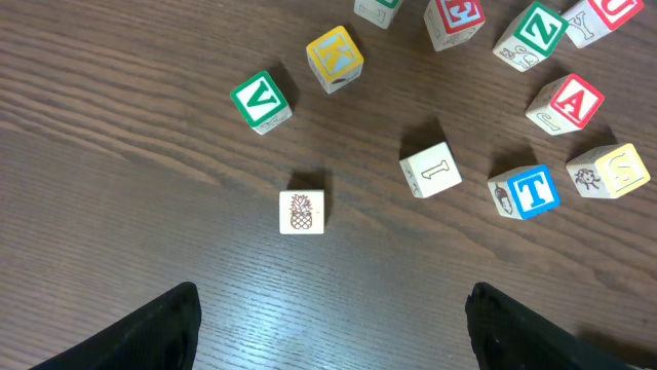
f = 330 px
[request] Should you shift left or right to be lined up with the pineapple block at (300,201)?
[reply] Left.
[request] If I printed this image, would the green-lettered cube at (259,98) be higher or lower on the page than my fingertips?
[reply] Higher.
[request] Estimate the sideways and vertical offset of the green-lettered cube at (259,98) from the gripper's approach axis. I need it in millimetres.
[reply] Left 49 mm and up 26 mm.
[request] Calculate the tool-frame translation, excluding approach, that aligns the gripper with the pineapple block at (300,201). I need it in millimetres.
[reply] Left 20 mm and down 38 mm.
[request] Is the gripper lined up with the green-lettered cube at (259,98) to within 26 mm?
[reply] No.
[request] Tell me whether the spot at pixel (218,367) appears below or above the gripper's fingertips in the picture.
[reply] Below.
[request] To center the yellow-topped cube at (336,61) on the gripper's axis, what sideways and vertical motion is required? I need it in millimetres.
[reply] Right 4 mm and up 48 mm.
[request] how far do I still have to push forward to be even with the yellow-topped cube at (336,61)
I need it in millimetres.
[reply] 172 mm.
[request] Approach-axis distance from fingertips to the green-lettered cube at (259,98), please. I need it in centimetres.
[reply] 16.0 cm.
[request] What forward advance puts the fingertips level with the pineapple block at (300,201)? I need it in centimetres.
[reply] 12.9 cm.
